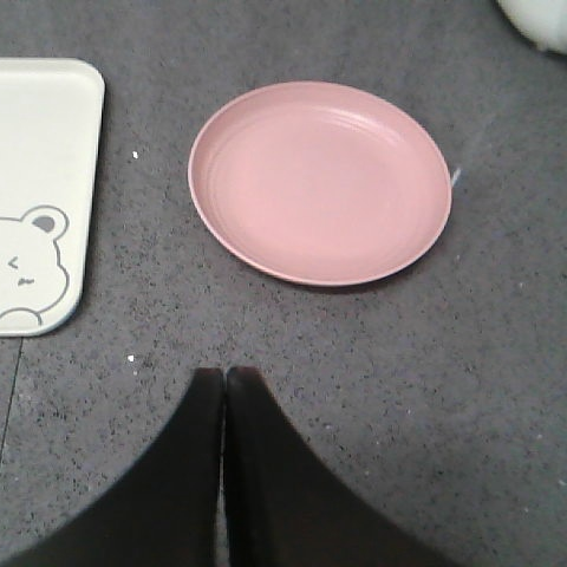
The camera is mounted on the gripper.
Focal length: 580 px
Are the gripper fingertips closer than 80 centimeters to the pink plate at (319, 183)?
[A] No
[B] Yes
[B]
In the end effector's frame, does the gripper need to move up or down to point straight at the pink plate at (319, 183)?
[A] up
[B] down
[B]
